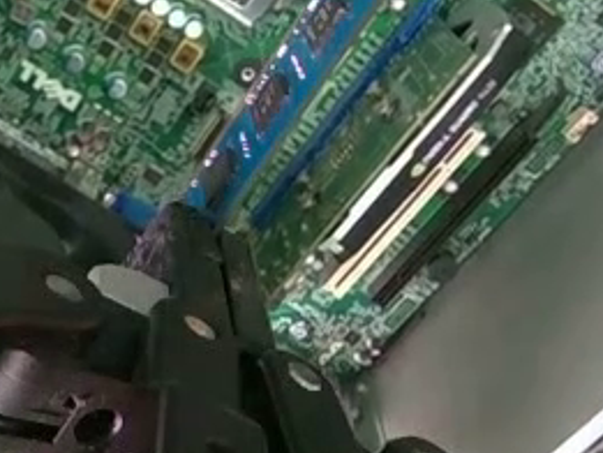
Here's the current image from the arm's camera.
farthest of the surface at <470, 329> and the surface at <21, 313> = surface at <470, 329>
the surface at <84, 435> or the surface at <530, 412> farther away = surface at <530, 412>
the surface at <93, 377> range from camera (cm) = 11.4
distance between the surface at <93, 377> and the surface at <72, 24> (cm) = 25.5
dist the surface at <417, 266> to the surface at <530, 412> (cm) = 11.2
